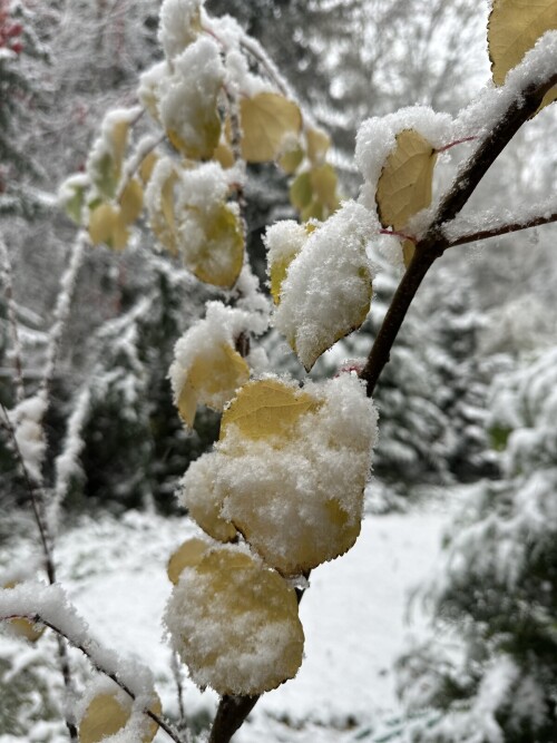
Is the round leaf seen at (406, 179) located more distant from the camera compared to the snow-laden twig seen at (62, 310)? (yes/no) No
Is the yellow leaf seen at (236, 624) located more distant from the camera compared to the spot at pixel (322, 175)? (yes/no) No
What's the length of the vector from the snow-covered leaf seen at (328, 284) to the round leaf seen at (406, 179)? 6.0 centimeters
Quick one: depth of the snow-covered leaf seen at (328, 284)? 35.5 centimeters
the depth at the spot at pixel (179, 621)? 37.1 centimeters
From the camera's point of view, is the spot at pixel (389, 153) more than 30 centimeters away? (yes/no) Yes
